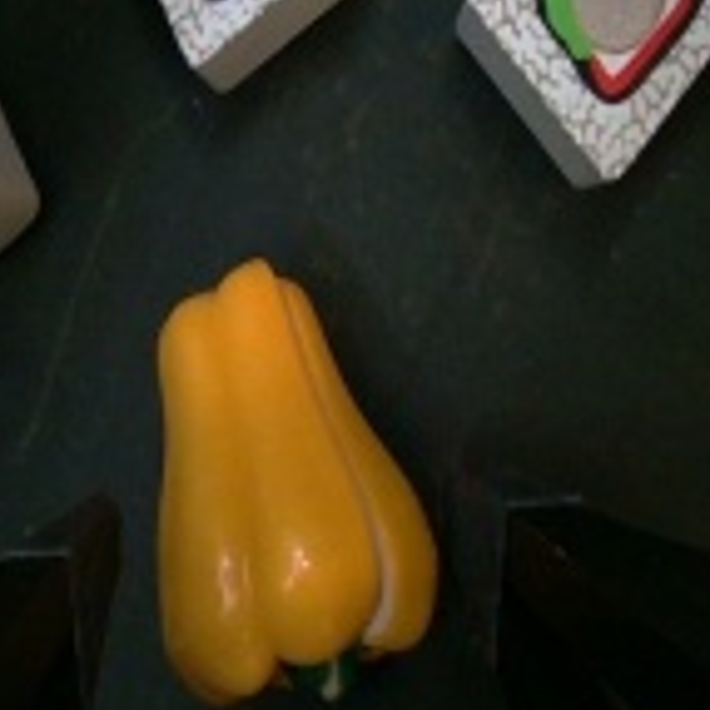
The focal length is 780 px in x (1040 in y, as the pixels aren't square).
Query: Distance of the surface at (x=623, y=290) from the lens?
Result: 161 millimeters
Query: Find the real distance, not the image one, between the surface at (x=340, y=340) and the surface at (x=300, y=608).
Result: 54 millimeters
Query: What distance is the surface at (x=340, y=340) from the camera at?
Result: 166 millimeters
